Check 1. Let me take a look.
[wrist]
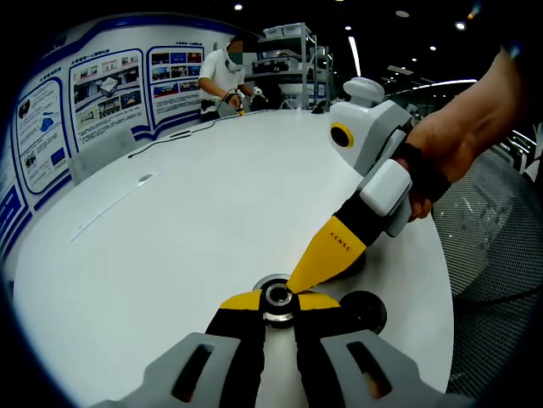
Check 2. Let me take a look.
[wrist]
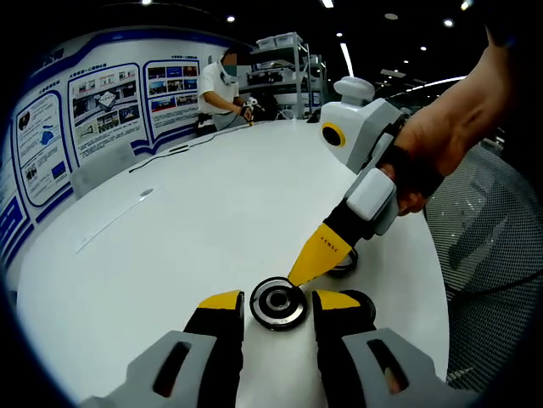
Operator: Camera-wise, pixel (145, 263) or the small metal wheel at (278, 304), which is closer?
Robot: The small metal wheel at (278, 304).
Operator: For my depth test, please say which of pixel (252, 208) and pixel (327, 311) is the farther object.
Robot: Pixel (252, 208).
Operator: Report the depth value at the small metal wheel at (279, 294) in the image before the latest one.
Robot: 12.1 centimetres.
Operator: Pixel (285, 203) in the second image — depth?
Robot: 29.1 centimetres.
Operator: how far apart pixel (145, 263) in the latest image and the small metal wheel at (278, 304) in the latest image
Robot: 18.9 centimetres.
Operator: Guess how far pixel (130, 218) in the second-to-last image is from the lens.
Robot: 23.8 centimetres.
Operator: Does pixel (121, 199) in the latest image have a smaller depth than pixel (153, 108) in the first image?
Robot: Yes.
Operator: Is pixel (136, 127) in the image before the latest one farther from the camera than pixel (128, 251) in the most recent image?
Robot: Yes.
